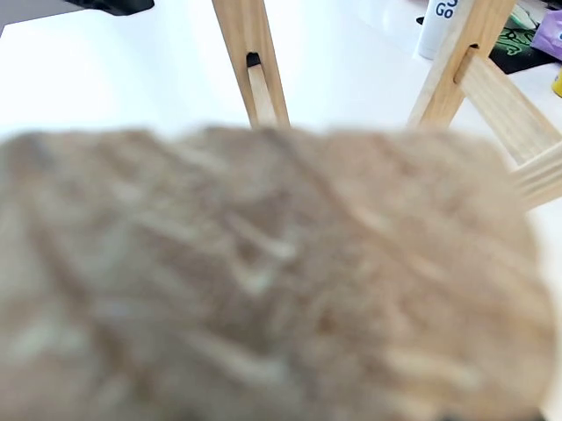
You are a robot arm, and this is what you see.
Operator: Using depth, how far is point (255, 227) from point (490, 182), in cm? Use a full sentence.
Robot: The real-world distance between point (255, 227) and point (490, 182) is approximately 10.8cm.
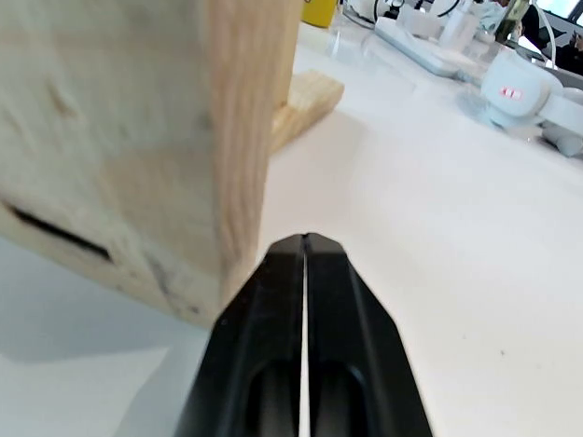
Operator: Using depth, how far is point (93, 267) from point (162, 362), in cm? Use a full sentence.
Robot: The real-world distance between point (93, 267) and point (162, 362) is approximately 4.4cm.
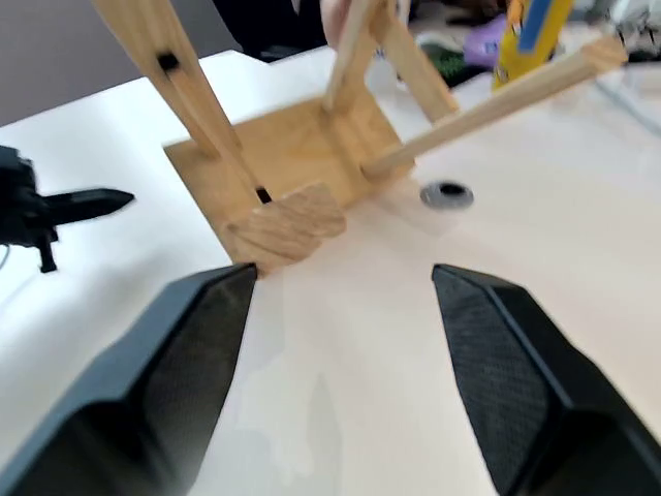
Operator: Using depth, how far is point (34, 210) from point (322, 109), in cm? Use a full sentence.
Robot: The real-world distance between point (34, 210) and point (322, 109) is approximately 27.4cm.
